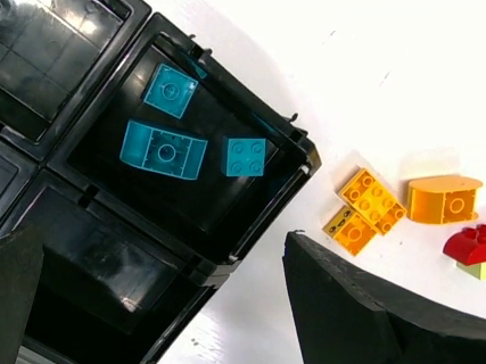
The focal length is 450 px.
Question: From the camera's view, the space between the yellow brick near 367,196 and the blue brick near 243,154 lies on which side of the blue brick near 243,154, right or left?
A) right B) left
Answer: A) right

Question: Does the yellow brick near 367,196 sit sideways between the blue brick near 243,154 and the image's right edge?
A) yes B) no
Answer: A) yes

